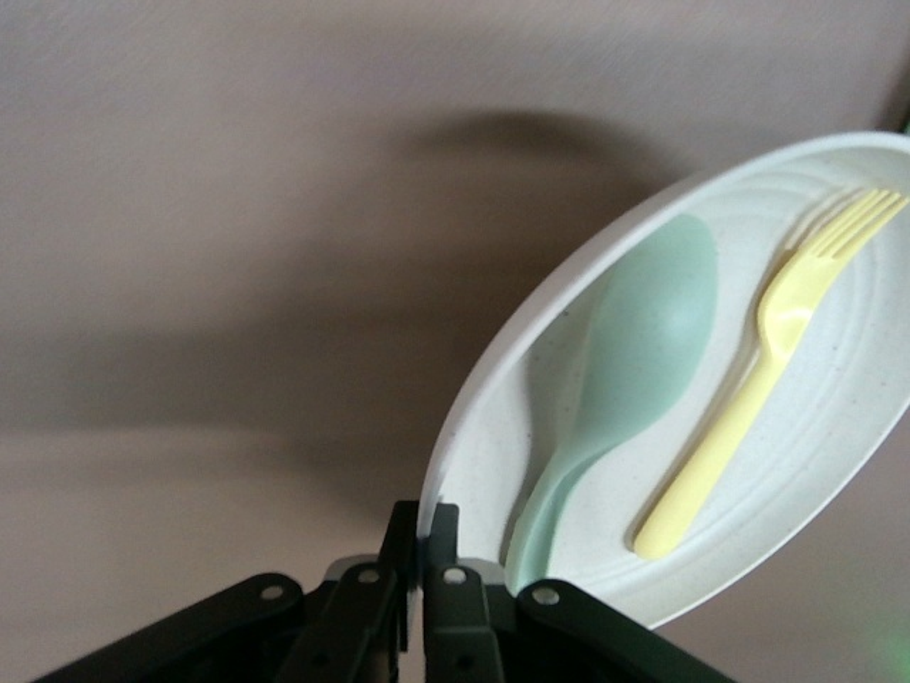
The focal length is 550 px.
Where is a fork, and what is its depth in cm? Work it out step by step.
Position in the image: (752, 399)
Endpoints: (633, 548), (871, 192)
Apparent size = √((871 - 633)² + (548 - 192)²) = 428 px
Physical size ≈ 14.2 cm
Depth = focal length × physical size / apparent size = 550 × 14.2 / 428 = 18.2 cm
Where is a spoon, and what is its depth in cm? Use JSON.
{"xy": [626, 356], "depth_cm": 15.3}
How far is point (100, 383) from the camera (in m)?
0.197
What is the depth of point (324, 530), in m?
0.253
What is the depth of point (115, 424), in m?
0.206
